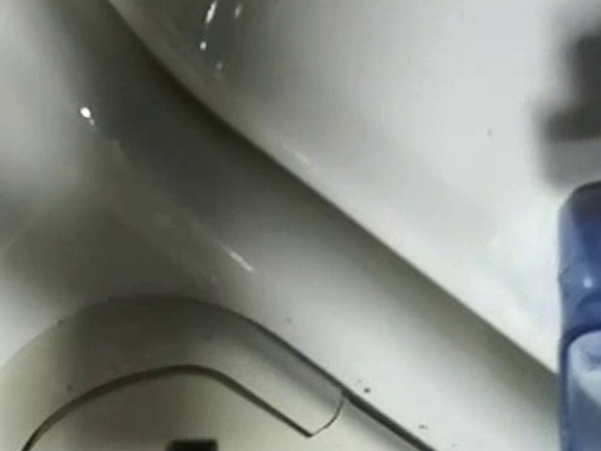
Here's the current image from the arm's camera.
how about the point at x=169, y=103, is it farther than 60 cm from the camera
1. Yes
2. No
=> 2
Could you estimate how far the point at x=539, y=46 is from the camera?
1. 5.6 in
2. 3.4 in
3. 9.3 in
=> 3
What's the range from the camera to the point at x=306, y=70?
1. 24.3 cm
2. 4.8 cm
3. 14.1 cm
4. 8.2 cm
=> 1
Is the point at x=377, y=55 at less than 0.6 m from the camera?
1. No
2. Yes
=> 2
